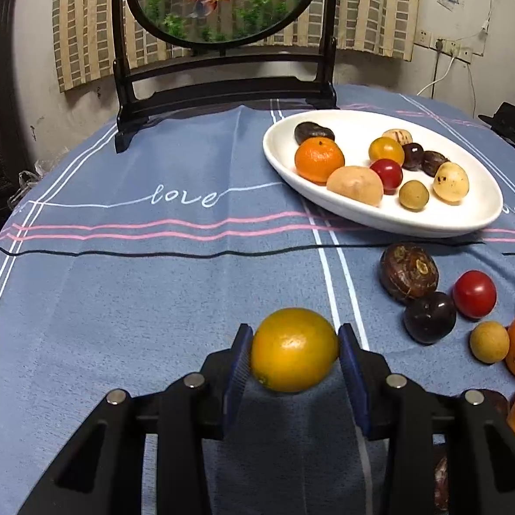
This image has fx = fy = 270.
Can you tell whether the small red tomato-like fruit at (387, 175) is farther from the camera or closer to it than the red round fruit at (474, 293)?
farther

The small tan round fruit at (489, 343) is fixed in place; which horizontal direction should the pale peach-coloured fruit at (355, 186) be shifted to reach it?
right

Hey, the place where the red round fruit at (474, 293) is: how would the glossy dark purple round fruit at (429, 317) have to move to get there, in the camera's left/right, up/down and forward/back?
right: 0.040 m, then up: 0.010 m, then forward: 0.010 m

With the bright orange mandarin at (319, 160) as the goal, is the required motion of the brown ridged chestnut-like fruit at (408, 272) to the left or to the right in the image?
left

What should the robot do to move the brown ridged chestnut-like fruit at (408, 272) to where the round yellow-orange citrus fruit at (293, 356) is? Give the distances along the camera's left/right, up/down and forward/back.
left: 0.071 m, then down: 0.031 m, then back: 0.053 m

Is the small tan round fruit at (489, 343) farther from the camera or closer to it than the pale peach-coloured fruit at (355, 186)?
closer

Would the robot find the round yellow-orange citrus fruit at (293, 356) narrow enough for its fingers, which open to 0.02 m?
no

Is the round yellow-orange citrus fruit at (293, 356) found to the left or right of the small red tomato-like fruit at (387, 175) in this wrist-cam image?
left

